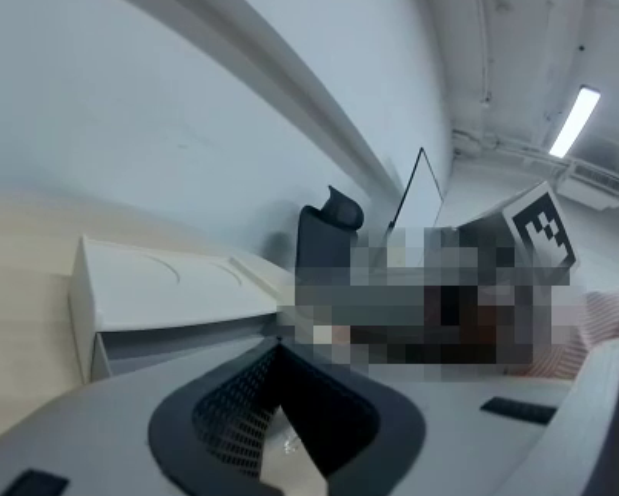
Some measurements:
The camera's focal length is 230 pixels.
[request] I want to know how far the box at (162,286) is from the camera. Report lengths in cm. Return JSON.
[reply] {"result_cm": 21.9}
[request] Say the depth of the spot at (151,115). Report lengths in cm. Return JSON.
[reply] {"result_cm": 53.9}
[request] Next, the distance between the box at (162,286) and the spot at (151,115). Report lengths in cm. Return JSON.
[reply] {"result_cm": 63.7}
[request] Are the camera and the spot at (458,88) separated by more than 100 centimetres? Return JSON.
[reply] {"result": true}
